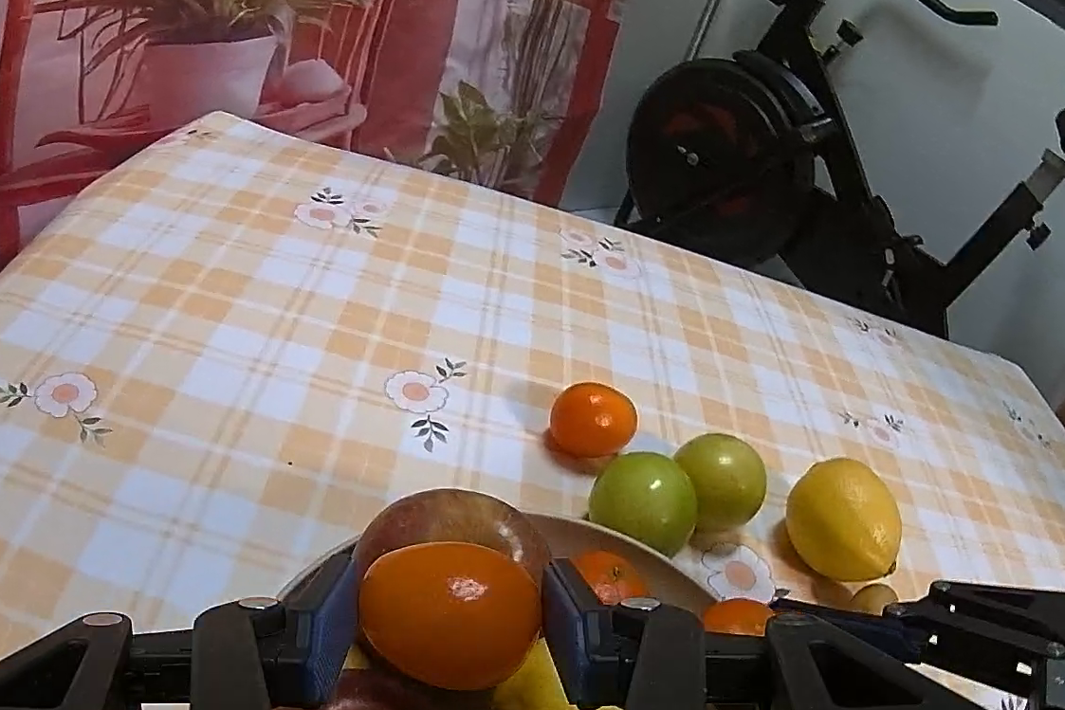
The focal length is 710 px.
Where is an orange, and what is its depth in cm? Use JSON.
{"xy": [449, 612], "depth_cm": 14.1}
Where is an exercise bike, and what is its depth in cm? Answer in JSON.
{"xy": [727, 141], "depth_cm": 131.7}
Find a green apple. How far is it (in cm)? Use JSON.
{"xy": [643, 497], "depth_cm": 26.8}
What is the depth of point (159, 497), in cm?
26.2
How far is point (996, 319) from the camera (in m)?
1.168
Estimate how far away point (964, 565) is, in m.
0.334
